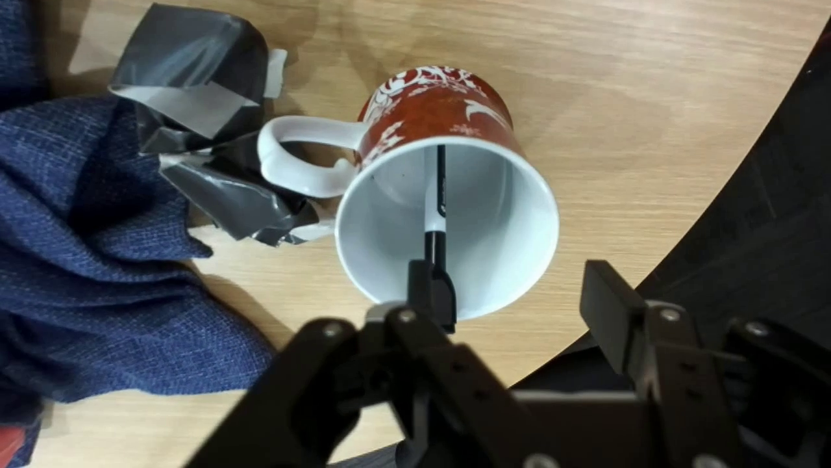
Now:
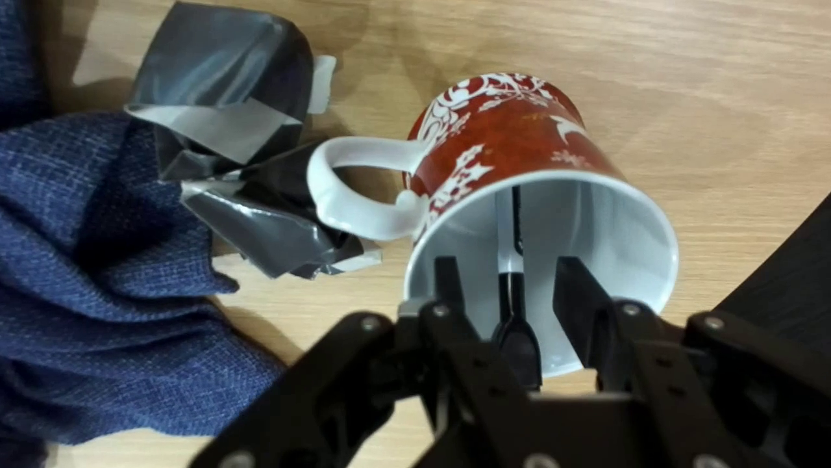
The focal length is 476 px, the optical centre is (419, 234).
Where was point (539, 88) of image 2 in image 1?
[464, 79]
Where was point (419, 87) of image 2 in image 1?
[364, 78]
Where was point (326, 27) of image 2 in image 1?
[282, 26]
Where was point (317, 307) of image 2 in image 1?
[285, 275]
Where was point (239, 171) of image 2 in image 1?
[210, 149]
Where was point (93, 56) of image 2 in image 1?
[86, 49]
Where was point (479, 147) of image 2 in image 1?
[399, 123]
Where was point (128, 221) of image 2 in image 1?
[116, 193]
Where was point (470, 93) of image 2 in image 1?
[405, 83]
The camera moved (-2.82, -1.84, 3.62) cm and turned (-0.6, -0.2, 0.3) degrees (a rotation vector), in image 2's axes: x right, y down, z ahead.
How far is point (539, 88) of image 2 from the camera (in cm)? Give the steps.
In image 1: (464, 79)
Lens distortion: small
Corrected for the turn = (464, 79) rotated by (0.6, 0.2, -0.3) degrees = (465, 73)
Shift in x = 465 − 539 = -74 px
Pixels from centre = 465 − 419 = 46 px
Depth = (focal length × move right − pixels from centre × move ahead) ÷ shift = (476 × (-2.82) − 46 × 3.62) ÷ (-74) = (-1342.32 − 166.52) ÷ (-74) = -1508.84 ÷ (-74) = 20.4 cm
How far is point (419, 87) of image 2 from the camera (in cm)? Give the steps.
In image 1: (364, 78)
Lens distortion: small
Corrected for the turn = (364, 78) rotated by (0.6, 0.2, -0.3) degrees = (365, 73)
Shift in x = 365 − 419 = -54 px
Pixels from centre = 365 − 419 = -54 px
Depth = (focal length × move right − pixels from centre × move ahead) ÷ shift = (476 × (-2.82) − (-54) × 3.62) ÷ (-54) = (-1342.32 − (-195.48)) ÷ (-54) = -1146.84 ÷ (-54) = 21.2 cm
